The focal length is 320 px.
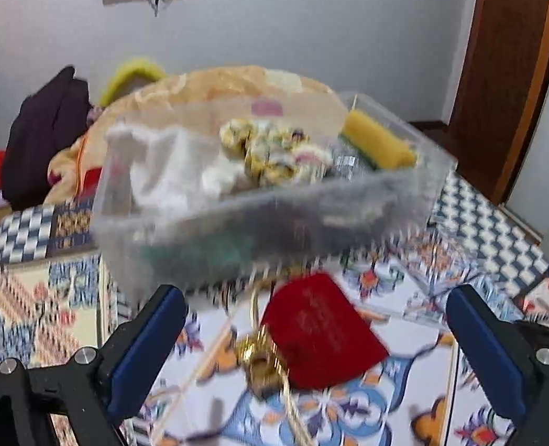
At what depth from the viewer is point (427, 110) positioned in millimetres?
2123

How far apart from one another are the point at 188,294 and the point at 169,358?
0.051 metres

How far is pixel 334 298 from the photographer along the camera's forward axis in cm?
20.6

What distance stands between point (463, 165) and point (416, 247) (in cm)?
204.1

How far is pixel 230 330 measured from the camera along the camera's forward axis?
198 mm

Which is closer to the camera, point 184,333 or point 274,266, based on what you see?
point 184,333

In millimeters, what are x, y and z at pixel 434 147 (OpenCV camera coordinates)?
(131, -62, 237)

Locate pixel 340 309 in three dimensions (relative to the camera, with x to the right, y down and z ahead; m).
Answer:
(0.042, 0.057, 0.201)

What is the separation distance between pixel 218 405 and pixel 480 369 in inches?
5.46

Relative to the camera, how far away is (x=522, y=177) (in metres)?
1.141

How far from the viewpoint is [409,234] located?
0.870ft

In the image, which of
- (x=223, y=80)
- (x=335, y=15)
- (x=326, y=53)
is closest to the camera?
(x=223, y=80)

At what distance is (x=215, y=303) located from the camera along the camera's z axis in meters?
0.214

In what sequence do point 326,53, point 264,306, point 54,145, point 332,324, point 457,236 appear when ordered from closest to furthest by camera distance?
point 332,324
point 264,306
point 457,236
point 54,145
point 326,53

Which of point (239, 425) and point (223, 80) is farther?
point (223, 80)

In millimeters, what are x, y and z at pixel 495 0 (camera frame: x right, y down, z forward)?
(1439, -1488, 1385)

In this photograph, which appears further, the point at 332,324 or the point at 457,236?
the point at 457,236

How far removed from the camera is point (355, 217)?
0.221 m

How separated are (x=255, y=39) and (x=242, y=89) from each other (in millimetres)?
858

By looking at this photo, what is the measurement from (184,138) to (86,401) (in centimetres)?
16.7

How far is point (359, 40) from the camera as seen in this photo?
1.608 meters

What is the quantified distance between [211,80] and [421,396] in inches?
32.69

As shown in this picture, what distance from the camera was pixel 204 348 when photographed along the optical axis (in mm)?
187
